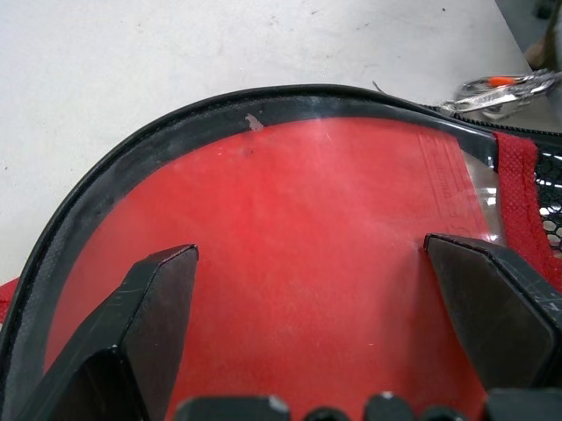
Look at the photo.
hey which is further back, the paddle @ 291,228 or the spot at 68,47

The spot at 68,47.

hey which is further back, the spot at 159,334 or the spot at 171,150

The spot at 171,150.

hey which is further back, the spot at 270,23 or the spot at 493,126

The spot at 270,23.

please estimate depth for the spot at 513,202

Approximately 11.1 centimetres.

what is distance of the spot at 376,144 to the camera

Approximately 12.3 centimetres.

Find the distance between the spot at 493,126 and the paddle @ 291,228.

Approximately 8.0 centimetres.

Can you measure the spot at 68,47 to the spot at 270,23?

Approximately 11.1 centimetres.

